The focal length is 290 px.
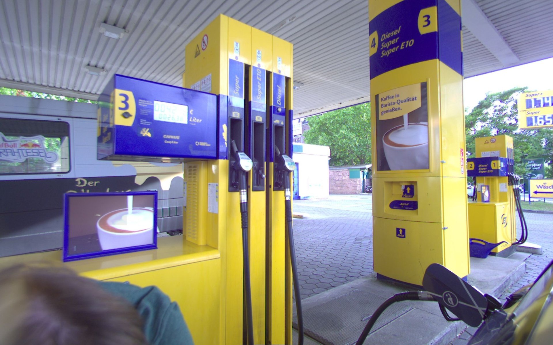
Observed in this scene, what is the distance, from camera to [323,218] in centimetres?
1070

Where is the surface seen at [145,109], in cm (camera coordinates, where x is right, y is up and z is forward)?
(-54, 24, 121)

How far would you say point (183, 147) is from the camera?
151 centimetres

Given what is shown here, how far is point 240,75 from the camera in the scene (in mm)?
1823

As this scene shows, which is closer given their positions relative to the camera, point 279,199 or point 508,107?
point 279,199

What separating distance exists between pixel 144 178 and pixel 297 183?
19.1 m

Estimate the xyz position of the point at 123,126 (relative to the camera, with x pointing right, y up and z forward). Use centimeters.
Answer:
(-69, 19, 132)

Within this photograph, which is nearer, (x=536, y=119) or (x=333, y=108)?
(x=333, y=108)

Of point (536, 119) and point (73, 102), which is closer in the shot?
point (73, 102)

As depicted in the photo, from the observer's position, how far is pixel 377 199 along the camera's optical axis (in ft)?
12.4

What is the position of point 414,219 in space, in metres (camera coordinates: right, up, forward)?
(5.53, -1.90, 11.13)

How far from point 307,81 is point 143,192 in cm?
414

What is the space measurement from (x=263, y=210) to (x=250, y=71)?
9.09m

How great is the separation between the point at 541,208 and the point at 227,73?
65.8 ft

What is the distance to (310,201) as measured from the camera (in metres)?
21.4

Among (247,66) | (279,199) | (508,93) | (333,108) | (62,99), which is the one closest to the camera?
(247,66)

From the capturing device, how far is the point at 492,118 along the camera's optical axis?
74.8 feet

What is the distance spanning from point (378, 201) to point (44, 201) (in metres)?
4.71

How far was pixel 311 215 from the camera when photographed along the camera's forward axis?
469 inches

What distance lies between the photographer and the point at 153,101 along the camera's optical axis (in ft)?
4.76

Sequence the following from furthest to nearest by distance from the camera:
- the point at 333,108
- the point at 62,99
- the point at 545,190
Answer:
the point at 545,190, the point at 333,108, the point at 62,99

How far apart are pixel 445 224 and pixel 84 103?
1118cm

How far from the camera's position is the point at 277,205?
10798 mm
